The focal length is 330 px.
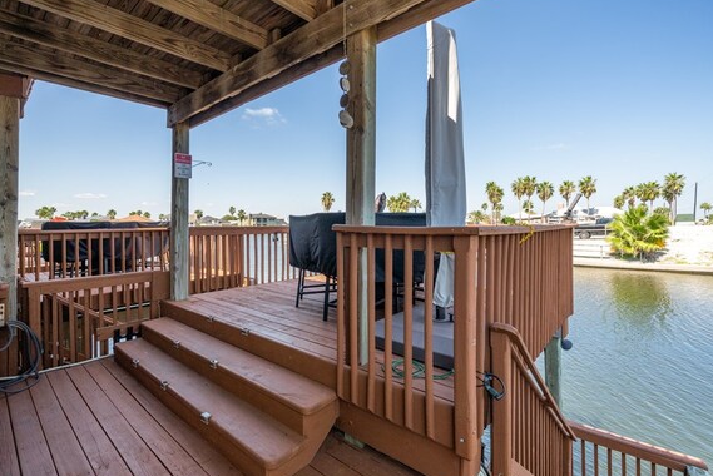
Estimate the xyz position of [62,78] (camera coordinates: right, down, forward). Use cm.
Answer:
(-284, -154, 322)

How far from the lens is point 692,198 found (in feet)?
123

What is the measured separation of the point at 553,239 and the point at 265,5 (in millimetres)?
3120

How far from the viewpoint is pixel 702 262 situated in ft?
52.9

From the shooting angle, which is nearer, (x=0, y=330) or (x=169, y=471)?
(x=169, y=471)

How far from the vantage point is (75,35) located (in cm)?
274

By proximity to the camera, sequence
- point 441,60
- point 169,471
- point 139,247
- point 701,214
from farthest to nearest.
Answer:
point 701,214 → point 139,247 → point 441,60 → point 169,471

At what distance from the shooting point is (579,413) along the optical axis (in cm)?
581

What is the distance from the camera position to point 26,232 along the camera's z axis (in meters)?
3.94

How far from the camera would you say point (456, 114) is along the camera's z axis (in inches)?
96.7

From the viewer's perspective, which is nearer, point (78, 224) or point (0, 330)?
point (0, 330)

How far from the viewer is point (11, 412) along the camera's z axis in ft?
7.66

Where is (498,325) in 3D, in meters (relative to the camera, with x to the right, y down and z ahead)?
(0.65, 0.40, 1.51)

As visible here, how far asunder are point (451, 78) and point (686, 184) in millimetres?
33687

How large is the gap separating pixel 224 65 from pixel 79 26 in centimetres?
109

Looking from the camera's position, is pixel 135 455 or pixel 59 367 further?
pixel 59 367

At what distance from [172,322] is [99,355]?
80 cm

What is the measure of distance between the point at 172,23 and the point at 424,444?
11.3 feet

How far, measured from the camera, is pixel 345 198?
224 cm

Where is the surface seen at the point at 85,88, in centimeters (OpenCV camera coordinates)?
(-276, -153, 341)

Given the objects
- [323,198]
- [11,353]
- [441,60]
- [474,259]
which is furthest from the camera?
[323,198]

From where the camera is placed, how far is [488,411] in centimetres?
160

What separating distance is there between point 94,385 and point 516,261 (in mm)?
3425
